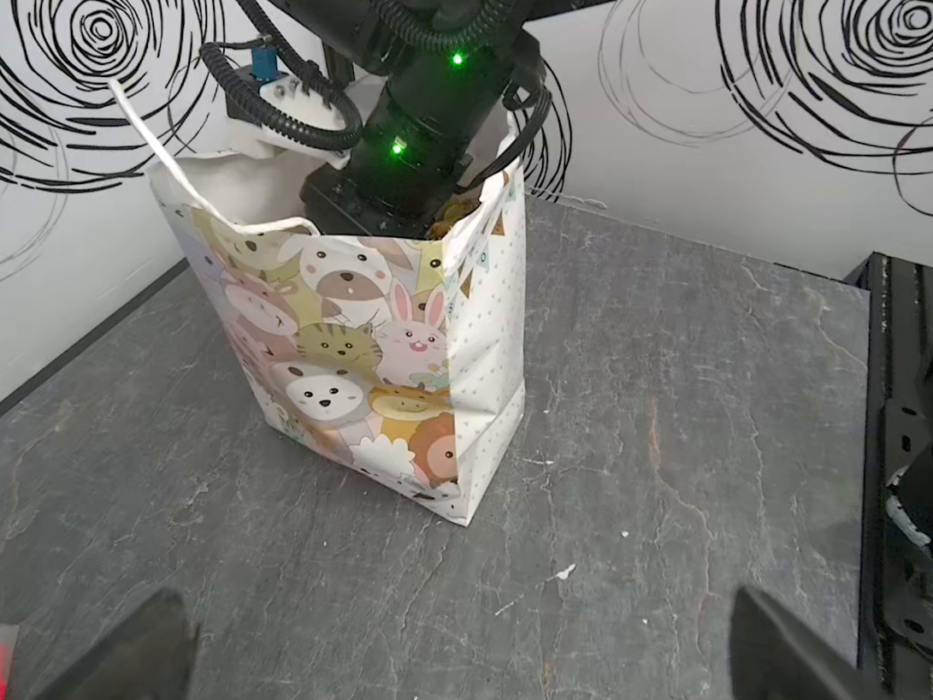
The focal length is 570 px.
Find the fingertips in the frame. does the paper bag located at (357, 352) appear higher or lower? The paper bag located at (357, 352) is higher in the frame.
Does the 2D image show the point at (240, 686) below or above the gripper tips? The point at (240, 686) appears below the gripper tips in the 2D image.
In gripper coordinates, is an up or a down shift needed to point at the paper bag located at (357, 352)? Move the gripper down.
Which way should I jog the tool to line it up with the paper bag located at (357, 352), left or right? Confirmed: left.
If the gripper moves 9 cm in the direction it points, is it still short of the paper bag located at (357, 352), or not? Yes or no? yes
